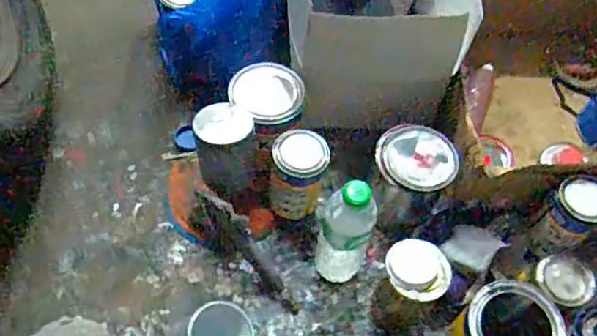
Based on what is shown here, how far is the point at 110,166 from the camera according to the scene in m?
0.90

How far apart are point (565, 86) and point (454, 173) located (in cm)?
35.3

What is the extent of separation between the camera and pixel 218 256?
0.81m

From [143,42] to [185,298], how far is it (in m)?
0.43

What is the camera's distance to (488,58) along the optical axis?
0.94 m

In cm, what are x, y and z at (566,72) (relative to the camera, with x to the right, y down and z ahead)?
(43.8, -15.7, 94.2)

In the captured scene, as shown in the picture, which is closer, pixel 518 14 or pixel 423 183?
pixel 423 183

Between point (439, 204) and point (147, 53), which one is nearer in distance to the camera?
point (439, 204)

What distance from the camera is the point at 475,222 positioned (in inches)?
30.34

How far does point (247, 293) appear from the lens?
0.78 metres

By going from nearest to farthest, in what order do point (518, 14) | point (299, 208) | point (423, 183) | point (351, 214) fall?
point (351, 214)
point (423, 183)
point (299, 208)
point (518, 14)

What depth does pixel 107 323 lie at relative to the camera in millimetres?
751

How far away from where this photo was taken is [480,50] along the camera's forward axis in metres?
0.94

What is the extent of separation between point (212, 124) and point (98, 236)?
0.25 m

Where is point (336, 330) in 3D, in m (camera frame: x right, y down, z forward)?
(0.051, 0.217, 0.767)

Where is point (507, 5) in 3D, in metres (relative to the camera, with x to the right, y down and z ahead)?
(0.327, -0.254, 0.904)

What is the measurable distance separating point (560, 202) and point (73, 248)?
2.183 feet

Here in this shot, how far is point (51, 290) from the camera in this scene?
2.535 ft

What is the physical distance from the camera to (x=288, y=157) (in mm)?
760

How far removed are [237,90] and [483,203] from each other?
0.36 metres

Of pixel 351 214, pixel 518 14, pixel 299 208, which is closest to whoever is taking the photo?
pixel 351 214

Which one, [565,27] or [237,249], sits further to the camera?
[565,27]

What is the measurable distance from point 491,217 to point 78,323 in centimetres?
55.8
